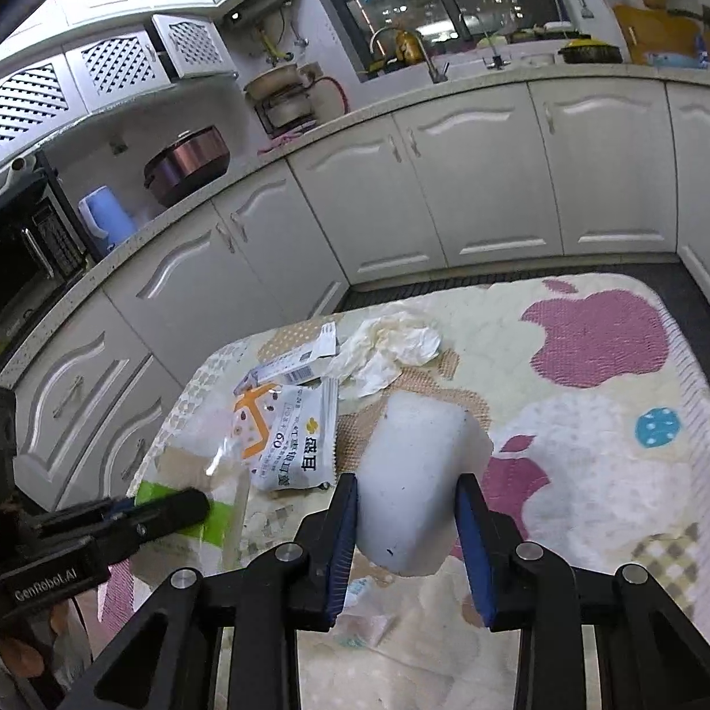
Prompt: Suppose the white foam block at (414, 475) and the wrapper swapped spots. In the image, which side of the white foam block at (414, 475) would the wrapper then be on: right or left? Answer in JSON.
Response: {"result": "right"}

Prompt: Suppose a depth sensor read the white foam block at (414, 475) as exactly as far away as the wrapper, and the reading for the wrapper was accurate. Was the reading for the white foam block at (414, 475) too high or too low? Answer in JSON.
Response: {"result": "too high"}

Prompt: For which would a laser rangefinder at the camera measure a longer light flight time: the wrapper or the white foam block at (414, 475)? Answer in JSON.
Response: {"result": "the wrapper"}

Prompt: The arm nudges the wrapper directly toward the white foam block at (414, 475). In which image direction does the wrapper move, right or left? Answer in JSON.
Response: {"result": "right"}

